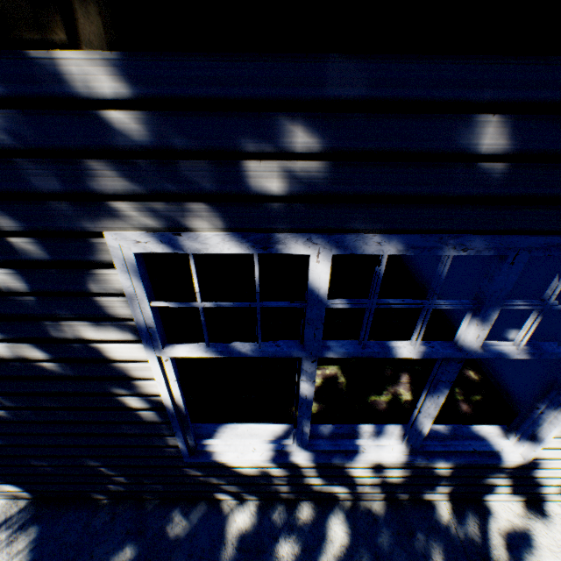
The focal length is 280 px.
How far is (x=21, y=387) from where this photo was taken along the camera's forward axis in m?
1.86

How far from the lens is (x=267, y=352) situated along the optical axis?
167 centimetres

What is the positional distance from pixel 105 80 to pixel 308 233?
92 cm

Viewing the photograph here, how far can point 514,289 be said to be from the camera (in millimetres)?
3666

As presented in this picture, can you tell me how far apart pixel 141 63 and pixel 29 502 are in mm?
4001

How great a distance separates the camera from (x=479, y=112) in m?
1.01

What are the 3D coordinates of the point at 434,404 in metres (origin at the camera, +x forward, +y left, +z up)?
(2.02, -1.11, -0.89)

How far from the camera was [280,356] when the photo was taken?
1.68 metres

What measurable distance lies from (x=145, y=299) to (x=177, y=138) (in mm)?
807

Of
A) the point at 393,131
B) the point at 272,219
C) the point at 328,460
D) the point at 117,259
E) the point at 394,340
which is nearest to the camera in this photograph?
the point at 393,131

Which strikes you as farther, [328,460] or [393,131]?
[328,460]

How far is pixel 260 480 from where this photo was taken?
8.45 feet

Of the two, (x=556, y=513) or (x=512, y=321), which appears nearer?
(x=556, y=513)

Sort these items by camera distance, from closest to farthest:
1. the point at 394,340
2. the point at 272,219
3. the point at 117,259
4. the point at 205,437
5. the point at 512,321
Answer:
the point at 272,219
the point at 117,259
the point at 205,437
the point at 512,321
the point at 394,340

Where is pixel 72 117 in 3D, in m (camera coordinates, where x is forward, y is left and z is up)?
(1.02, 0.76, 0.59)

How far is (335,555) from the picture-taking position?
2.47 metres

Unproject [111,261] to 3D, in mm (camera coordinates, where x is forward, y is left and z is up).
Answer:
(1344, 808, 90)

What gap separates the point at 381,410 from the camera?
3.63m

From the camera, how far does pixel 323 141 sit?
1064 millimetres

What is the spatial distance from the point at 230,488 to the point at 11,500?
2.22 m

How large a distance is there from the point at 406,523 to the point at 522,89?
3435mm

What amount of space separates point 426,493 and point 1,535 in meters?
3.99

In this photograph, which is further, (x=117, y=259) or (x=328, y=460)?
(x=328, y=460)
